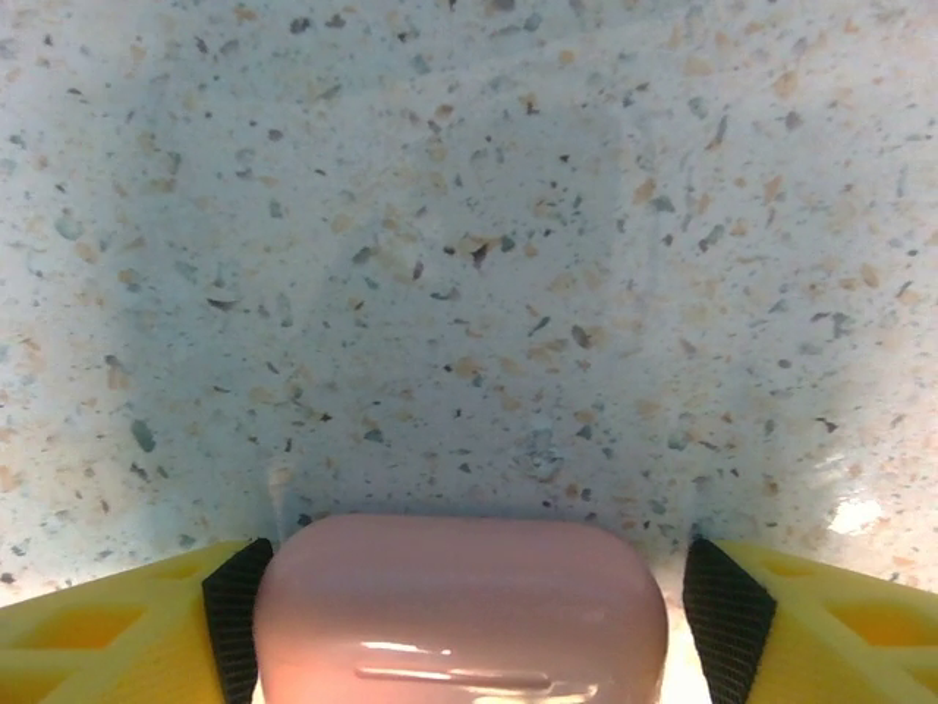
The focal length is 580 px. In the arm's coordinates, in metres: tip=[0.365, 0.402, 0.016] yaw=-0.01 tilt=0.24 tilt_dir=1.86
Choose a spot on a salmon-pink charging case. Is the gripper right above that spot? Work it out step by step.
Salmon-pink charging case: pixel (383, 609)
Where the gripper would land: (479, 571)
Offset right in the image ~ -0.011 m
Offset up in the image ~ 0.006 m (measured parallel to the ground, though from here the point appears below the landing spot)
Image right, in the arm's axes = (cos(yaw), sin(yaw)) = (cos(-0.01), sin(-0.01)) = (1.000, -0.010)
Image up, in the arm's axes = (-sin(yaw), cos(yaw)) = (0.010, 1.000)
Move = offset right * image right + offset up * image up = -0.011 * (1.000, -0.010) + 0.006 * (0.010, 1.000) = (-0.011, 0.006) m
Goal = tip + move = (0.365, 0.402) + (-0.011, 0.006) = (0.354, 0.408) m
Distance to move = sqrt((-0.011)**2 + 0.006**2) = 0.013 m
Lined up (within 0.02 m)? 0.013 < 0.02, so yes
